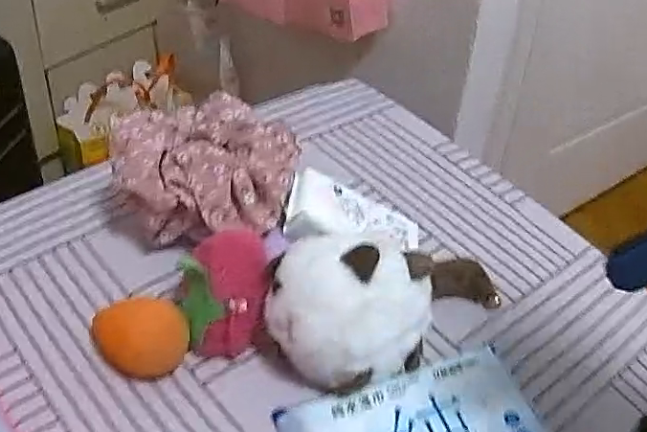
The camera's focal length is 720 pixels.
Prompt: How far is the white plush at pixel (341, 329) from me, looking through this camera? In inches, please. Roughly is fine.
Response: About 13 inches.

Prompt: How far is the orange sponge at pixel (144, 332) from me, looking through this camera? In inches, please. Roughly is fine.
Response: About 14 inches.

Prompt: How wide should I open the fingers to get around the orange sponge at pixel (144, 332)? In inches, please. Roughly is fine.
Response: 2 inches, roughly.

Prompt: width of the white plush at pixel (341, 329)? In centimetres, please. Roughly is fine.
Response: Looks like 8 centimetres.

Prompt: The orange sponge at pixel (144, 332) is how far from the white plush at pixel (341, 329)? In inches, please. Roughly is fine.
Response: About 4 inches, straight-line.

